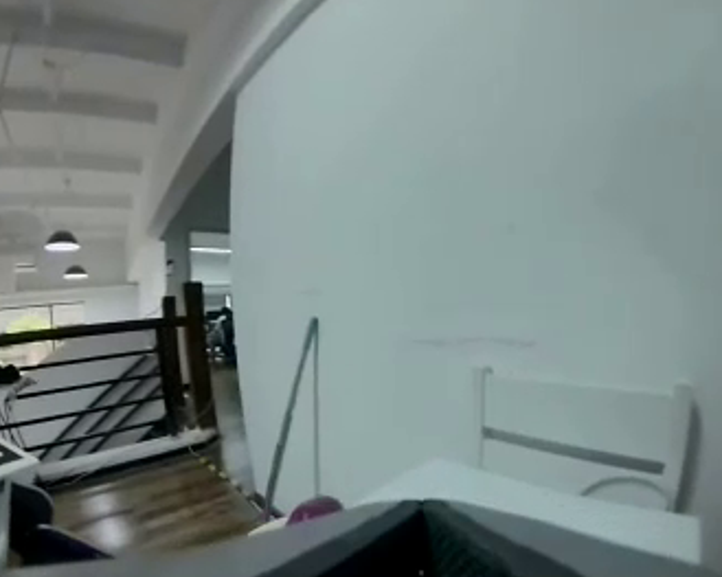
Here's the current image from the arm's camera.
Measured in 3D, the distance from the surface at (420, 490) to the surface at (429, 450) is 217 mm.
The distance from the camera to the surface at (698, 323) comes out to 301 mm.
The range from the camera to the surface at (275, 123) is 1271 mm.
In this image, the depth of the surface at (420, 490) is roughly 445 mm.
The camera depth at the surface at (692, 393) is 297 mm.
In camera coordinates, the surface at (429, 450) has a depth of 651 mm.
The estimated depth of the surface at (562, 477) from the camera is 407 mm.
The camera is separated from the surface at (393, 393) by 740 mm.
